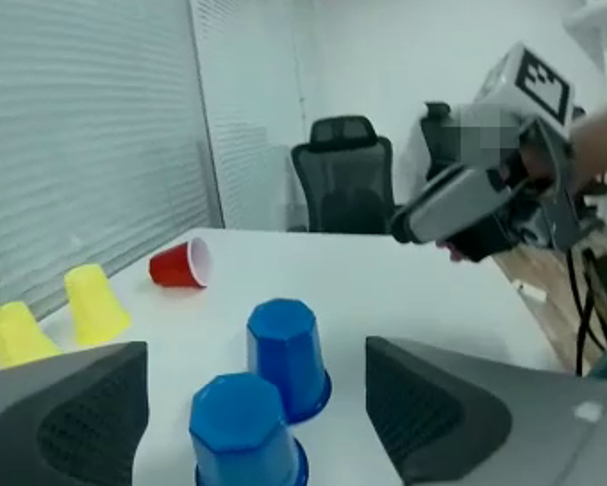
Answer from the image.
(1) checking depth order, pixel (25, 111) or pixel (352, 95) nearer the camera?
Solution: Pixel (25, 111).
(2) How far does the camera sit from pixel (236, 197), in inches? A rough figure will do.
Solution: 33 inches.
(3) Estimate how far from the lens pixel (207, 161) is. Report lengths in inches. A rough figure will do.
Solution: 26 inches.
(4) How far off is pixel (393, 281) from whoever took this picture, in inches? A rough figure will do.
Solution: 14 inches.
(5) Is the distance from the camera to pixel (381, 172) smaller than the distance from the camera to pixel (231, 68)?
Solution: No.
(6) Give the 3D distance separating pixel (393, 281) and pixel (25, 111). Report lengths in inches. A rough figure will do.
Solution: 23 inches.
